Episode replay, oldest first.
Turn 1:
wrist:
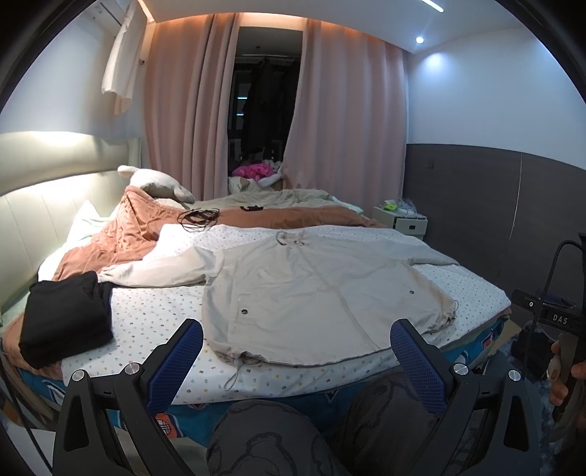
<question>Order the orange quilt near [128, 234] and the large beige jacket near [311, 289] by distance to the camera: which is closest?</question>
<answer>the large beige jacket</answer>
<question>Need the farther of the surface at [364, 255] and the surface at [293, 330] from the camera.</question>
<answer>I think the surface at [364, 255].</answer>
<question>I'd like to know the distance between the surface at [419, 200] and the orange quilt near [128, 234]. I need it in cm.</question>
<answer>About 247.1 centimeters apart.</answer>
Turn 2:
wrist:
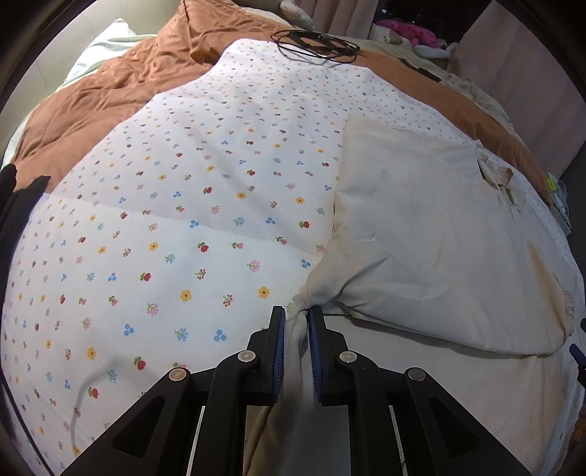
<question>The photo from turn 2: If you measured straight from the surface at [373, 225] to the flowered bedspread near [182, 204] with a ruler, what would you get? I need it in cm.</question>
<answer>It's about 15.0 centimeters.</answer>
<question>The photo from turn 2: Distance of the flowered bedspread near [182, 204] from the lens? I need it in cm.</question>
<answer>Depth: 16.3 centimeters.</answer>
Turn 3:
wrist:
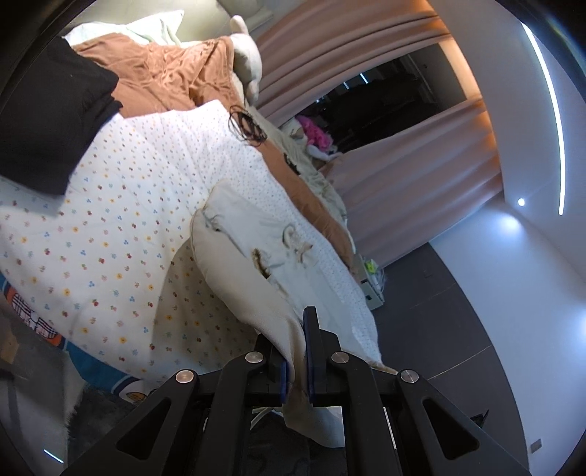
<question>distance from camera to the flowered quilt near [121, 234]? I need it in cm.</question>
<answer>Around 24.5 centimeters.</answer>
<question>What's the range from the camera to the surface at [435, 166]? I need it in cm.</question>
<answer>Approximately 170.7 centimeters.</answer>
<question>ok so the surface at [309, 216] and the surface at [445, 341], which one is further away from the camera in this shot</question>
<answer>The surface at [445, 341] is farther.</answer>
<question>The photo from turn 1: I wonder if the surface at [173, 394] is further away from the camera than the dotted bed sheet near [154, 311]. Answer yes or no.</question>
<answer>no</answer>
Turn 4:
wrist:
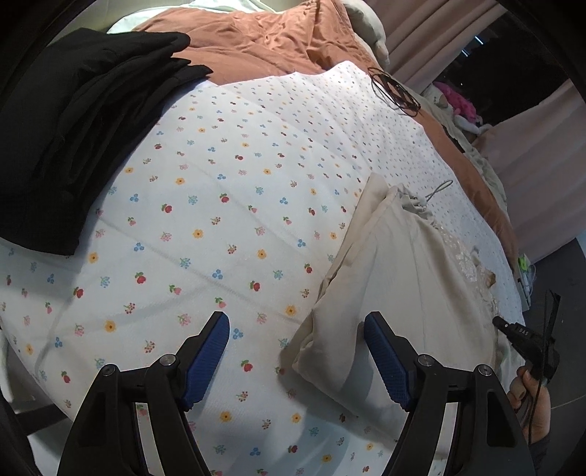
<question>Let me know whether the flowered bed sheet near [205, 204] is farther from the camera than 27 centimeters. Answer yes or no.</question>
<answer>no</answer>
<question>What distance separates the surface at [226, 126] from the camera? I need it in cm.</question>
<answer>Estimated at 21.2 centimeters.</answer>
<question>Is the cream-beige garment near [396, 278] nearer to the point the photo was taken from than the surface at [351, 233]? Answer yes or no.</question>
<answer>yes</answer>
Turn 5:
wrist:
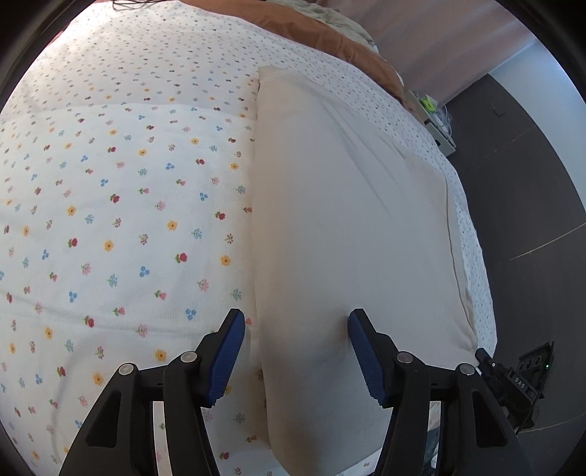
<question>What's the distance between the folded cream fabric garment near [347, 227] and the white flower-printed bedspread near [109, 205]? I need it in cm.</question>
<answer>Somewhere around 17.5 centimeters.</answer>
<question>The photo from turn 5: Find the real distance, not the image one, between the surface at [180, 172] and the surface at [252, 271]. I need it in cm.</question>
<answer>The distance is about 9.5 centimeters.</answer>
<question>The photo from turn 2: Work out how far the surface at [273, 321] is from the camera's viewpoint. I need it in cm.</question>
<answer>Around 10.6 centimeters.</answer>
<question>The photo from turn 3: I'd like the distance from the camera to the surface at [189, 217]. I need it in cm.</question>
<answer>39.4 centimeters.</answer>
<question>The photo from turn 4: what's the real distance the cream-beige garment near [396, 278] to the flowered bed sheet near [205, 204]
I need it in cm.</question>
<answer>Around 16.6 centimeters.</answer>
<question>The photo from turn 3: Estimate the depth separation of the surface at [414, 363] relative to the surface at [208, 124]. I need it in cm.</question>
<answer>Around 85.0 centimeters deeper.</answer>
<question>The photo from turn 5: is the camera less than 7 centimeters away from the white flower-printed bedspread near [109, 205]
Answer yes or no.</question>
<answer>no</answer>
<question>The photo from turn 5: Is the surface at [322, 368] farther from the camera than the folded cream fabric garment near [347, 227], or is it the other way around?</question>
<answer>The folded cream fabric garment near [347, 227] lies farther out.</answer>
